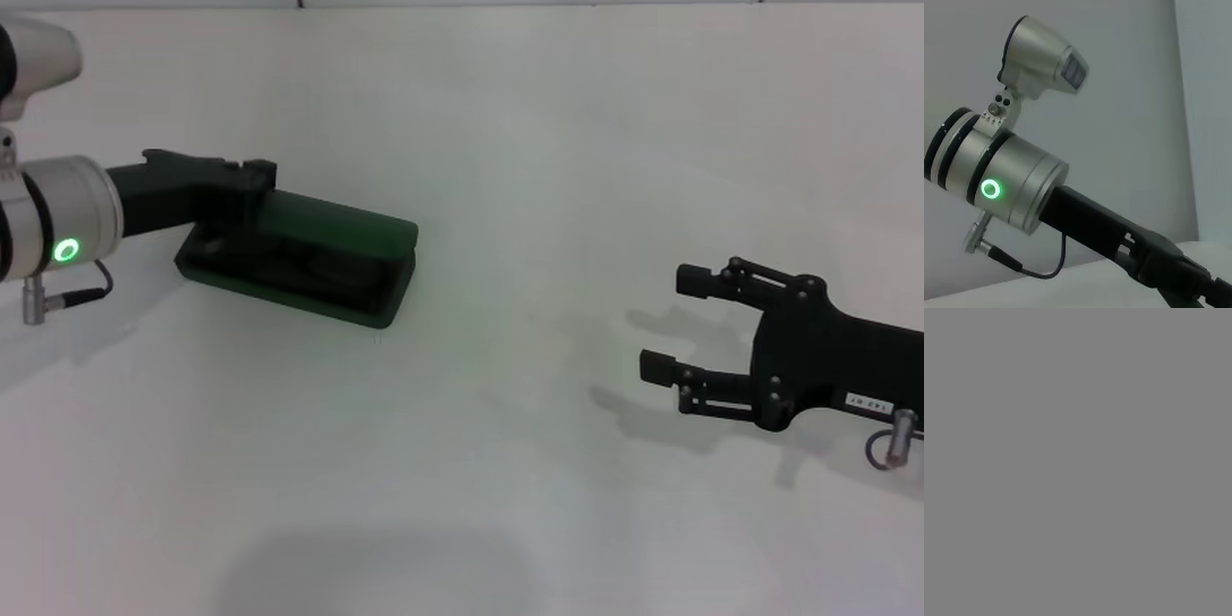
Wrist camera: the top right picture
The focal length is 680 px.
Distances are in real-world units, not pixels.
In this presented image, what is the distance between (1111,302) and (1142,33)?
37.4cm

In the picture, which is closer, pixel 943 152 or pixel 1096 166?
pixel 943 152

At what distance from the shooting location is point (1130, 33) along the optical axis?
0.91 m

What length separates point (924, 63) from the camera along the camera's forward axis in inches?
31.59

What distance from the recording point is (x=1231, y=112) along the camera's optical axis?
841 mm

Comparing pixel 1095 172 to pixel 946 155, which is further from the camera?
pixel 1095 172

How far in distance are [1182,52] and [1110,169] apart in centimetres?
18.5

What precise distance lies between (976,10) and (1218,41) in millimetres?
294

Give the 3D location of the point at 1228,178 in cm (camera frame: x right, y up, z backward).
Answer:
(19.3, -3.1, -87.3)

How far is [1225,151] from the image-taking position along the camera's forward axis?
34.16 inches

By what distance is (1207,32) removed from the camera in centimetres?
85.9

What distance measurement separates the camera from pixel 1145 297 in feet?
2.46

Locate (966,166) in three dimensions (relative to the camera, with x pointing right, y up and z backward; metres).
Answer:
(-0.073, -0.009, -0.455)

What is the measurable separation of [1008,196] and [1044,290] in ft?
1.24

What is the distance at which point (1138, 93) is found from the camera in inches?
36.69

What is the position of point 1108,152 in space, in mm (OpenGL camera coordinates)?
(40, 2, -923)

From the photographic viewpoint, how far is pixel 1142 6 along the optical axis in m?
0.92

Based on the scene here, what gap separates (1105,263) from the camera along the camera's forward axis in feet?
2.96

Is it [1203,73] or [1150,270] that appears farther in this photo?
[1203,73]

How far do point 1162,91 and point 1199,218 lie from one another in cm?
18.8

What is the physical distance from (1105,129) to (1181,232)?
19.8cm
